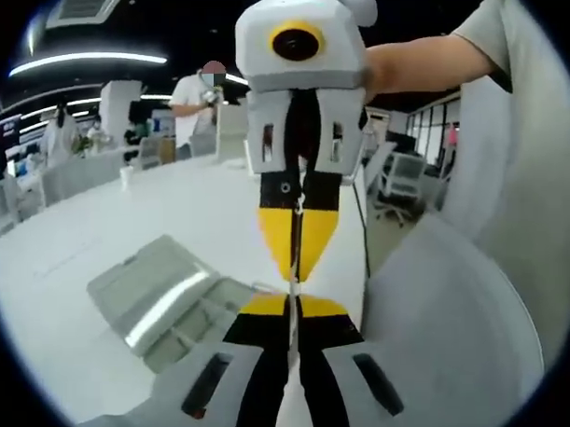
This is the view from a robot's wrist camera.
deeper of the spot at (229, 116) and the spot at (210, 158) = spot at (210, 158)
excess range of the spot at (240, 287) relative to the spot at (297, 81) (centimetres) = 13.7
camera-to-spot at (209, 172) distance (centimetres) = 96.7
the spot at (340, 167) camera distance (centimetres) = 11.0
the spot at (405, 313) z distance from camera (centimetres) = 19.7
